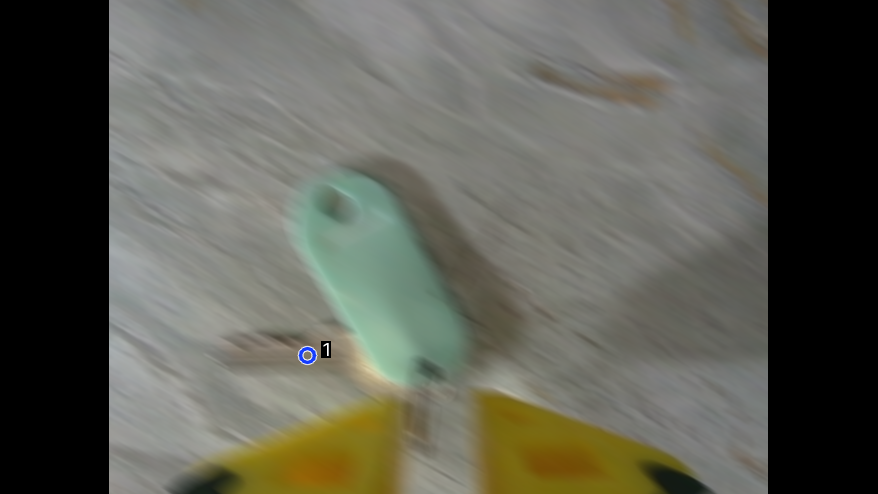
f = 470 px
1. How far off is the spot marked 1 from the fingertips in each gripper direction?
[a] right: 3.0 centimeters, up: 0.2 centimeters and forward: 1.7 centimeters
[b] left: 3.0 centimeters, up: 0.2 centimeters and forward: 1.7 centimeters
[b]
